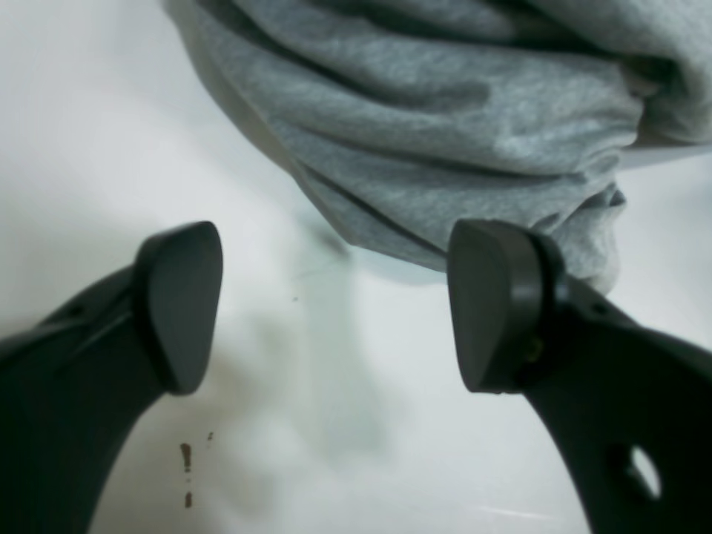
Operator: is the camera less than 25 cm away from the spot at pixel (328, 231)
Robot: Yes
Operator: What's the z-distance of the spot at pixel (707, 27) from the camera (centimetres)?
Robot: Approximately 14.3 cm
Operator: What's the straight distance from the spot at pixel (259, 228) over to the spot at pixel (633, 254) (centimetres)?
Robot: Approximately 17.7 cm
